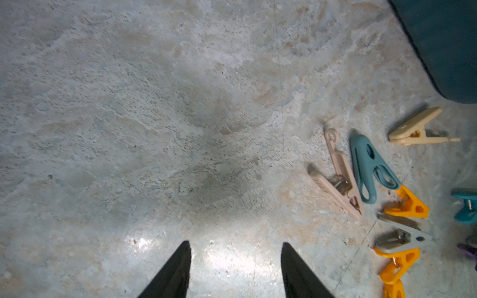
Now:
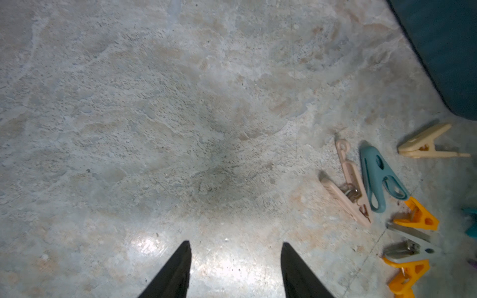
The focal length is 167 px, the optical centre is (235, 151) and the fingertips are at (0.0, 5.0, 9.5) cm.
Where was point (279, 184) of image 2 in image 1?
[265, 180]
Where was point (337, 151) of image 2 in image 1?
[326, 141]
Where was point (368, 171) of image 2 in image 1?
[358, 161]
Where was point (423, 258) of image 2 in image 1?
[414, 246]
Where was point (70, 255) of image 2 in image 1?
[36, 271]
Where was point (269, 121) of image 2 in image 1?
[253, 113]
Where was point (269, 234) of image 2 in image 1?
[257, 232]
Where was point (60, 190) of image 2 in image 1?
[18, 200]
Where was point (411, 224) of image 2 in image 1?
[402, 213]
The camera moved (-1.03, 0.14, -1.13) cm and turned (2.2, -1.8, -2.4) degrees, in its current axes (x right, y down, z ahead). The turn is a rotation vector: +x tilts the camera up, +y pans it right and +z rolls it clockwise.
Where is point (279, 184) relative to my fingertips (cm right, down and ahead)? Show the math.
In image 1: (265, 180)
Lens distortion: small, but non-square pixels can throw off triangulation
Depth ~ 15.2 cm
Right of the camera = (x - centre x) * depth / focal length = (279 - 235) * 15.2 / 167 = 4.0 cm
Down from the camera = (y - centre y) * depth / focal length = (184 - 151) * 15.2 / 167 = 3.0 cm
Offset = (right, down, depth) - fingertips = (4.0, 3.0, 15.2) - (0.0, 5.0, 9.5) = (4.0, -2.0, 5.7) cm
Between the fingers? no
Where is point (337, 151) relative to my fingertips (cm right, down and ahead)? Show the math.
In image 1: (326, 141)
Lens distortion: small
Without the rotation = (326, 141) rotated by (-2.2, 1.8, 2.4) degrees = (333, 151)
Shift in x = 333 - 337 = -4 px, too small to triangulate
Depth ~ 16.2 cm
Right of the camera = (x - centre x) * depth / focal length = (337 - 235) * 16.2 / 167 = 9.9 cm
Down from the camera = (y - centre y) * depth / focal length = (151 - 151) * 16.2 / 167 = 0.0 cm
Offset = (right, down, depth) - fingertips = (9.9, 0.0, 16.2) - (0.0, 5.0, 9.5) = (9.9, -5.0, 6.7) cm
Between the fingers? no
